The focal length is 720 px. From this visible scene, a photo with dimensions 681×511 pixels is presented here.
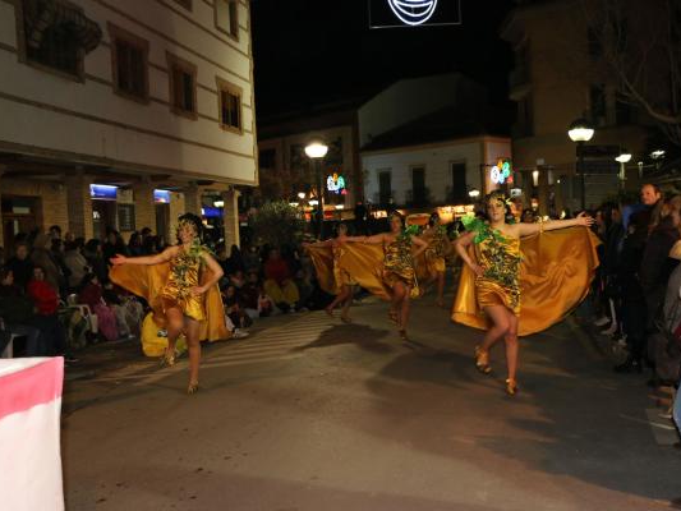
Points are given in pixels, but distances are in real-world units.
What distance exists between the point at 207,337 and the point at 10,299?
113 inches

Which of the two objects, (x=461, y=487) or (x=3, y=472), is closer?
(x=3, y=472)

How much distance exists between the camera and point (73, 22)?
1478 centimetres

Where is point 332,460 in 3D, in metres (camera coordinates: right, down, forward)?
(-0.06, 1.57, 5.53)

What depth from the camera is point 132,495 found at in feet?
16.6

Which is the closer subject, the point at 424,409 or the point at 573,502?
the point at 573,502

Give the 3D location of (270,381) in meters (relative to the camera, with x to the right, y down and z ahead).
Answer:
(-0.83, 1.49, 8.58)

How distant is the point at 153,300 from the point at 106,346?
3.28 m

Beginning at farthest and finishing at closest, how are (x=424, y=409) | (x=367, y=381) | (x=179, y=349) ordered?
(x=179, y=349)
(x=367, y=381)
(x=424, y=409)

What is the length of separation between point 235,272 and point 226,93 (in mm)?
8992

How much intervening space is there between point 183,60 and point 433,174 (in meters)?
32.8

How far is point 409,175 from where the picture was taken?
51997mm

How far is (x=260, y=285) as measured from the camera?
53.1ft

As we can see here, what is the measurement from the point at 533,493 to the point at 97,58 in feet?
47.2

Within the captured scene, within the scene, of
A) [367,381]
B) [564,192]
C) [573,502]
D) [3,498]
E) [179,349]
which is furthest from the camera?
[564,192]

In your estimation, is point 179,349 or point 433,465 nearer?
point 433,465

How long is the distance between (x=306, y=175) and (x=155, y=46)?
93.9 feet

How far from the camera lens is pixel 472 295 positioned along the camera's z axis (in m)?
8.48

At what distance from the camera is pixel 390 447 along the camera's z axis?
5.79 meters

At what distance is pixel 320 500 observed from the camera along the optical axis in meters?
4.76

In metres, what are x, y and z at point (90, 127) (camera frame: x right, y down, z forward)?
(-5.38, -2.76, 15.69)

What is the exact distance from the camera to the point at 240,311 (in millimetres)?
13795

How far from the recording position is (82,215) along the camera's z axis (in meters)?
16.5
